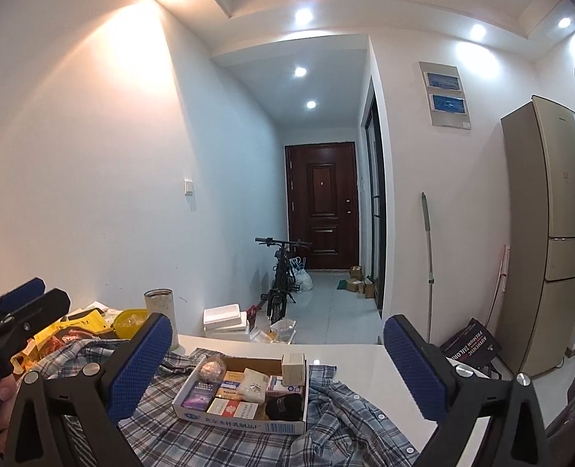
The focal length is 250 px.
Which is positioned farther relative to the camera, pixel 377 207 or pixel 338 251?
pixel 338 251

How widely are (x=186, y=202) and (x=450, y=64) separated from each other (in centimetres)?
211.5

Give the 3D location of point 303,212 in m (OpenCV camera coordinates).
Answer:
(0.275, -0.352, 4.320)

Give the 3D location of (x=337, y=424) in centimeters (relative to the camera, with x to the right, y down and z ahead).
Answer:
(8.7, 31.3, 32.4)

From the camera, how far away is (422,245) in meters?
1.439

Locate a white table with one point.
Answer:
(351, 356)

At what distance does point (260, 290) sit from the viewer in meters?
2.877

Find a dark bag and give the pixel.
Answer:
(470, 344)

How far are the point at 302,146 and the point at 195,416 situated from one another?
4.321m

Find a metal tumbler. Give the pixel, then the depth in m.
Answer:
(159, 307), 0.578 m

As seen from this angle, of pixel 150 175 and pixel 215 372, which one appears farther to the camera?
pixel 150 175

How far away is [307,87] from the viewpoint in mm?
2484

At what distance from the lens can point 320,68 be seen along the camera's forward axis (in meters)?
2.010

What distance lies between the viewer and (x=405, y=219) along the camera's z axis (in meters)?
1.458

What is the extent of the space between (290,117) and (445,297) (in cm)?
312.5

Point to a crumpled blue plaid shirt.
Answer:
(215,457)

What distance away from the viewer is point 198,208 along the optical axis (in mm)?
1608

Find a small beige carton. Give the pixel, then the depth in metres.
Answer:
(293, 365), 0.423 metres

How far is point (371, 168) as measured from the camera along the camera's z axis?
9.727ft

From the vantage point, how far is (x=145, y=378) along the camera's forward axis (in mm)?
73

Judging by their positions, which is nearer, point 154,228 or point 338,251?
point 154,228

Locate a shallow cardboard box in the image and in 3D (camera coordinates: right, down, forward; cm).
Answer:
[242,415], at (-7.4, 31.1, 34.6)

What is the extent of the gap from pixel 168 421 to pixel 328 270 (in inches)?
159.31
